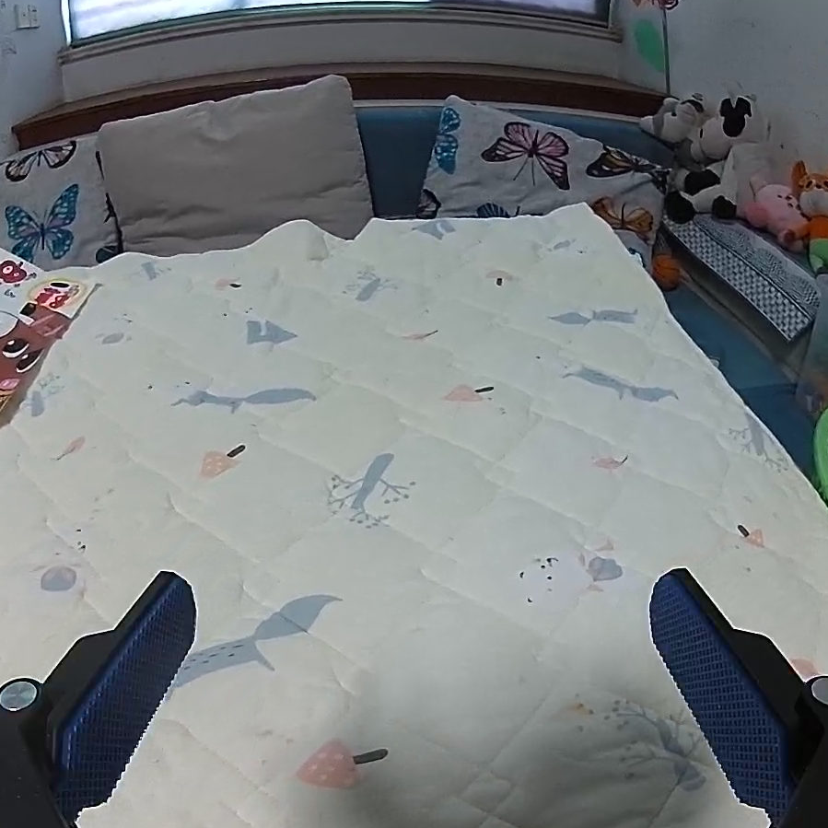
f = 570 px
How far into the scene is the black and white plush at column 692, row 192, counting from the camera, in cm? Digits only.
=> 124.4
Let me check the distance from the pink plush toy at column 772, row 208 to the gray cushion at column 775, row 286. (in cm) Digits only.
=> 22.9
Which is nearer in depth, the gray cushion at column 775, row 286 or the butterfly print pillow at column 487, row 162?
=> gray cushion
